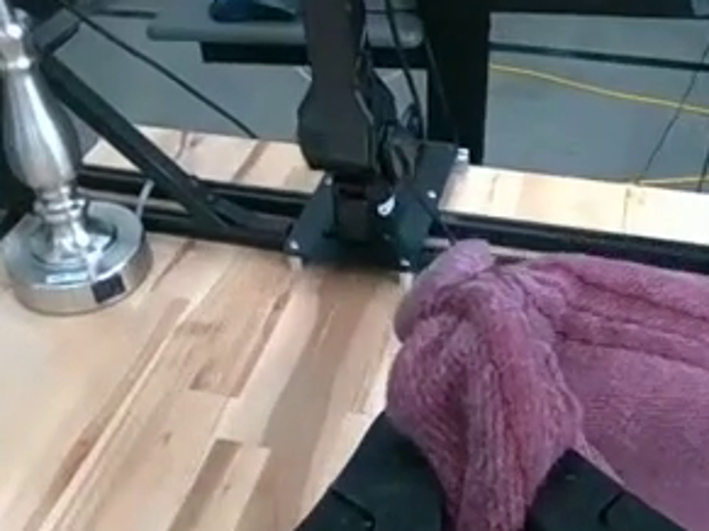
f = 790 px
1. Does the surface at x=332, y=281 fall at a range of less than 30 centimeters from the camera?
no
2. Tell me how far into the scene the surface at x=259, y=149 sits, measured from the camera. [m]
0.934 meters
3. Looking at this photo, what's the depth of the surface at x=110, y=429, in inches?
24.6 inches
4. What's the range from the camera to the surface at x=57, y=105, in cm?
66.9 centimeters
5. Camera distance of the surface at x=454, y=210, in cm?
81.3 centimeters
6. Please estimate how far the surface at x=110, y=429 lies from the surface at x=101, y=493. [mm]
60 millimeters
